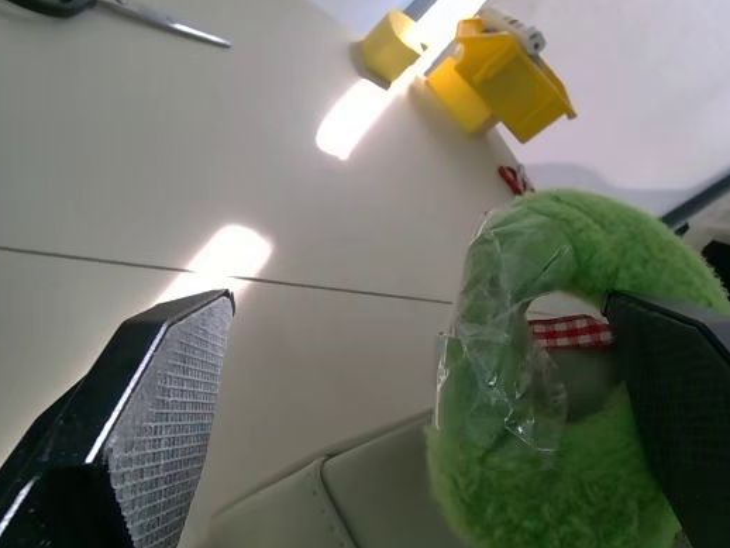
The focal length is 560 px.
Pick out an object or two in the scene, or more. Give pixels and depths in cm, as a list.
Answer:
- keychain (567, 423): 9.8 cm

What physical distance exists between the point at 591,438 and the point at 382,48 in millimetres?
592

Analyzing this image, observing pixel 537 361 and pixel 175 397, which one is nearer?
pixel 175 397

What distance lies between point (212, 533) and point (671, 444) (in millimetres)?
144

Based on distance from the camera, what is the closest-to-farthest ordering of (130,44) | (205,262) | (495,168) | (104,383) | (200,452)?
(104,383) < (200,452) < (205,262) < (130,44) < (495,168)

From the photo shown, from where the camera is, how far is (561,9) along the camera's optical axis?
917 millimetres

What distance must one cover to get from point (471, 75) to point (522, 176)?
0.192 m

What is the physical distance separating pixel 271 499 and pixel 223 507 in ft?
0.160

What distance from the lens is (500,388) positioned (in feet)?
0.311

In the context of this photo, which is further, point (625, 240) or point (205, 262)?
point (205, 262)

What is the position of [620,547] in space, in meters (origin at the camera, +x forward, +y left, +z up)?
(0.082, -0.038, -0.041)

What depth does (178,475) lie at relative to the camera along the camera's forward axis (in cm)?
7.7

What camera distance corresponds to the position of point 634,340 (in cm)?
9.0

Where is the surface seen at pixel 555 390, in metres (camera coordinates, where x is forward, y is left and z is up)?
(0.100, -0.034, -0.021)

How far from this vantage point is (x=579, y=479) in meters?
0.086

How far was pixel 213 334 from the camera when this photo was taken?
0.095 m

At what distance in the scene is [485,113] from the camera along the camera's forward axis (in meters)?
0.743

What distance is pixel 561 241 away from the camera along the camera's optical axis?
0.103 metres
